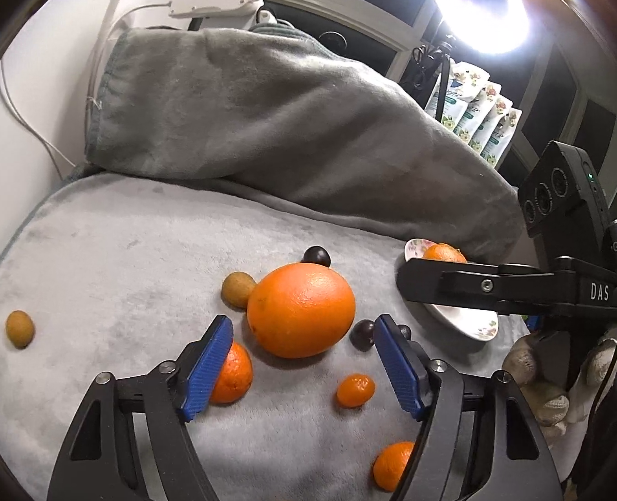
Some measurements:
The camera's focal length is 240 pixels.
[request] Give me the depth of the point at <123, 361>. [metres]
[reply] 0.106 metres
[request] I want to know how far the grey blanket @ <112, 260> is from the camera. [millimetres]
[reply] 152 millimetres
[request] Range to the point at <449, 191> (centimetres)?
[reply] 33.4 centimetres
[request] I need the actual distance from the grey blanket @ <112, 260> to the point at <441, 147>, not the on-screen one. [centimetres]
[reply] 40.3 centimetres
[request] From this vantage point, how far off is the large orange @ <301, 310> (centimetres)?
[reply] 13.6 centimetres
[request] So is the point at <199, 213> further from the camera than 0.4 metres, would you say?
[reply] Nope
